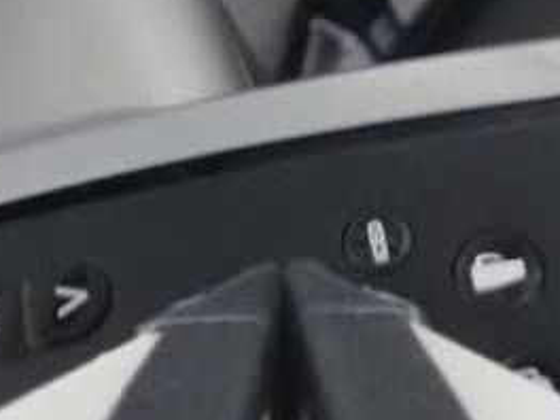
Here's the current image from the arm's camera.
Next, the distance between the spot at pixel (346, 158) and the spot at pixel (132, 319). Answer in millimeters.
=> 34
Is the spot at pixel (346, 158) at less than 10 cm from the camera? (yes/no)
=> no
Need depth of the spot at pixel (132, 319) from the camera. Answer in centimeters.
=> 17.2
